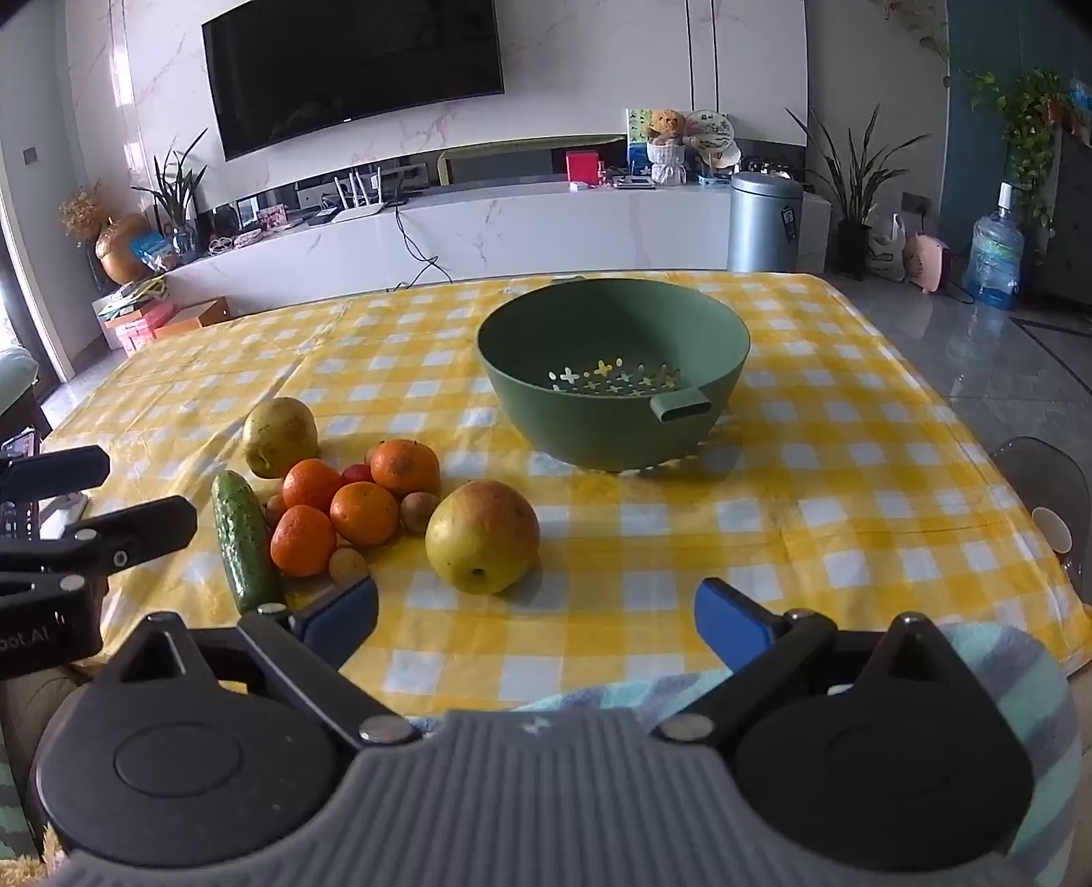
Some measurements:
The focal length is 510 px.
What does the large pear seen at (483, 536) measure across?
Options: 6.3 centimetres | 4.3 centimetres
6.3 centimetres
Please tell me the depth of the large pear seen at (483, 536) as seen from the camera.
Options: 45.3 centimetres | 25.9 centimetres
25.9 centimetres
